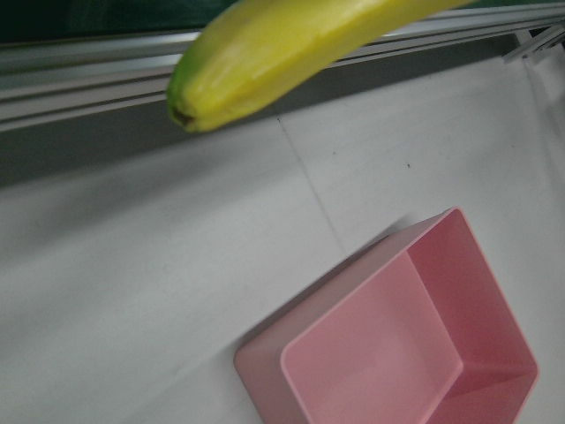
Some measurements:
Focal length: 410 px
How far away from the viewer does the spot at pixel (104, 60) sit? 0.269 m
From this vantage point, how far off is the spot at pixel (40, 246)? 0.337 m
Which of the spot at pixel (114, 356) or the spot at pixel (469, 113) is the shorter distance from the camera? the spot at pixel (114, 356)
